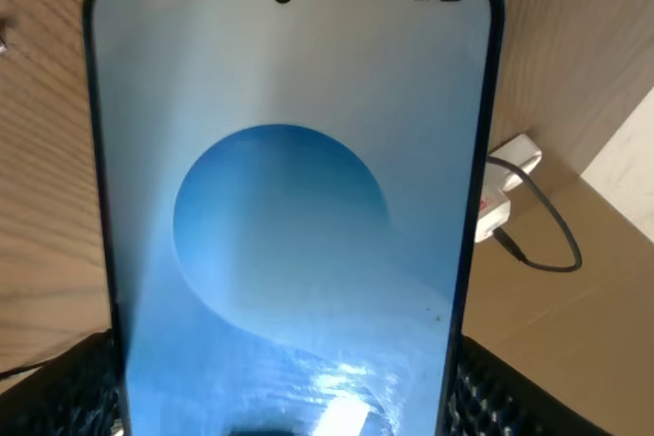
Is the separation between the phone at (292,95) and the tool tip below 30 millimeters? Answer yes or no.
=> no
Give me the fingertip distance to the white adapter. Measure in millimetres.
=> 388 millimeters
